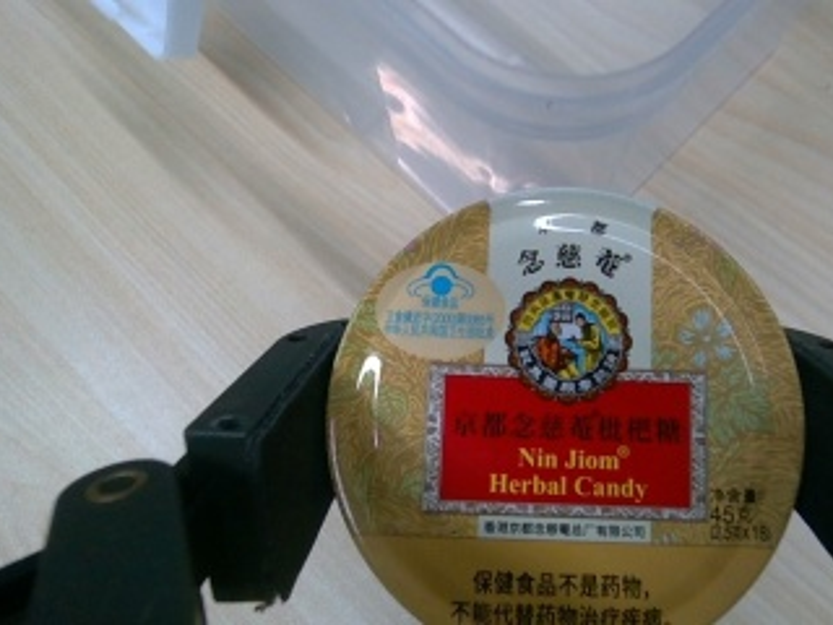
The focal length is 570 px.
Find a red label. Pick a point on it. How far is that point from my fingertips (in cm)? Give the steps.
Where the fingertips would meet: pixel (540, 355), depth ≈ 11.2 cm
Red label: pixel (532, 449), depth ≈ 7.1 cm
Ahead = object depth - fingertip depth = 7.1 - 11.2 = -4.1 cm
Right of the fingertips ≈ -0.4 cm
Down from the fingertips ≈ 0.9 cm
Straight-line distance = sqrt(ahead^2 + right^2 + down^2) = sqrt((-4.1)^2 + (-0.4)^2 + 0.9^2) = 4.2 cm
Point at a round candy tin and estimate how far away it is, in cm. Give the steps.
Location: (568, 410)
Edges: (329, 407), (800, 407)
Span in pixels = 800 - 329 = 471 px
True span ≈ 6.0 cm
Distance = focal length * true span / span in pixels = 570 * 6.0 / 471 = 7.3 cm
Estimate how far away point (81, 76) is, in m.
0.227
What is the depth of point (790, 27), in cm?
24.7
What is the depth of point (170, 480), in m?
0.060
